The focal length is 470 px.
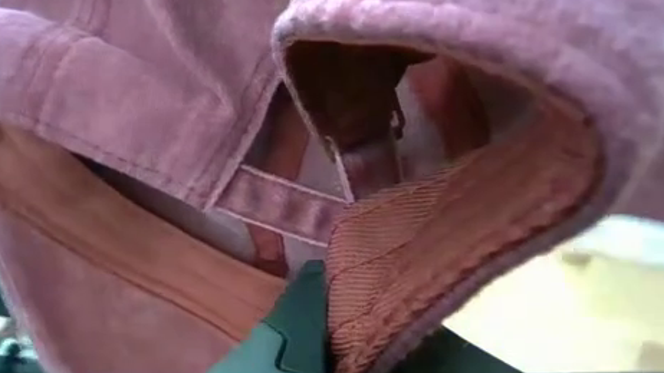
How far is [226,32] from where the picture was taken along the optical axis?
0.14m

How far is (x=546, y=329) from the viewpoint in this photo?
0.34 m

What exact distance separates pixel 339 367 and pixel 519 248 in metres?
0.03

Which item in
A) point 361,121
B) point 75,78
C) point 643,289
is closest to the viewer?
point 361,121

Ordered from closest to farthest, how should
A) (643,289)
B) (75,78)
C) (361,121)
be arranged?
(361,121) < (75,78) < (643,289)

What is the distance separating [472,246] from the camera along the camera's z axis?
0.236 feet

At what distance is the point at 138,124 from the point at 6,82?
0.127 ft

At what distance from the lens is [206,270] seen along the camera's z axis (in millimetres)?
141

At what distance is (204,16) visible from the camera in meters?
0.14

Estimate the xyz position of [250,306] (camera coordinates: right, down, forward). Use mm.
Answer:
(-25, 36, 139)

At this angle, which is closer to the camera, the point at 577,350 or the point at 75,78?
the point at 75,78

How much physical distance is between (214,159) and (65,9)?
69 mm

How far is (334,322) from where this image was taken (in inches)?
2.99

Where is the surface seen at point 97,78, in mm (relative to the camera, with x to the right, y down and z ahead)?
(-69, -32, 133)

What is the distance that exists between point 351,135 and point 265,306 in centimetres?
6.2

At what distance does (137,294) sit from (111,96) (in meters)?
0.06

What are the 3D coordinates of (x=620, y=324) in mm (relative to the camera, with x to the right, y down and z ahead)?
(183, 89, 306)

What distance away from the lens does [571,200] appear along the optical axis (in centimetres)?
6.5

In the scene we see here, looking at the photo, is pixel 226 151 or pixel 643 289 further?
pixel 643 289

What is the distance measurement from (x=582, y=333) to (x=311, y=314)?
31.0cm

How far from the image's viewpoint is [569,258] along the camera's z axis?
34.9 cm

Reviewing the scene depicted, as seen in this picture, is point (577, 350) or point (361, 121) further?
point (577, 350)

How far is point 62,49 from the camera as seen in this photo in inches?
5.22
